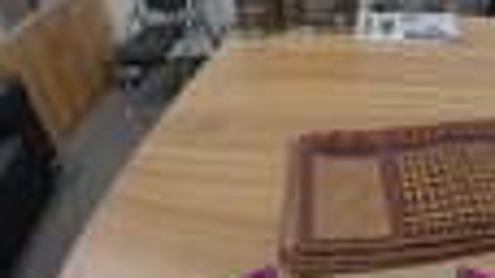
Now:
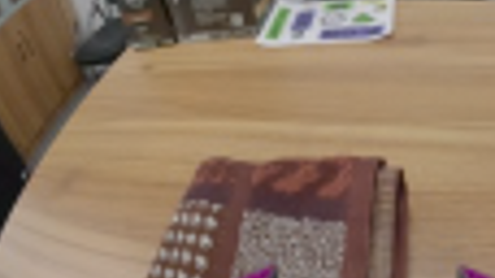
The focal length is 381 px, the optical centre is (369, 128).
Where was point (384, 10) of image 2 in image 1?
[445, 22]
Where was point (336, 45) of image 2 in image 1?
[417, 43]
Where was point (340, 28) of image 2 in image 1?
[417, 32]
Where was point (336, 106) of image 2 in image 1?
[431, 77]
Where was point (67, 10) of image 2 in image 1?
[101, 14]
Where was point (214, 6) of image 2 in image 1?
[324, 7]
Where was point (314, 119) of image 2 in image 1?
[419, 84]
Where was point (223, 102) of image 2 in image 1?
[345, 72]
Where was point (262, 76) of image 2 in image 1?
[370, 58]
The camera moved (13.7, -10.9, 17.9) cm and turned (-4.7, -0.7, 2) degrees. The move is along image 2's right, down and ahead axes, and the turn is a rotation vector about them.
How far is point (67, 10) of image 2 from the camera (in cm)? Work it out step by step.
Match in image 1: (101, 14)
Lens distortion: too large to triangulate
Depth by eye ≈ 167.8 cm
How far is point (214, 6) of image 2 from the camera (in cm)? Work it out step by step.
Match in image 1: (324, 7)
Lens distortion: too large to triangulate
Depth by eye ≈ 49.9 cm
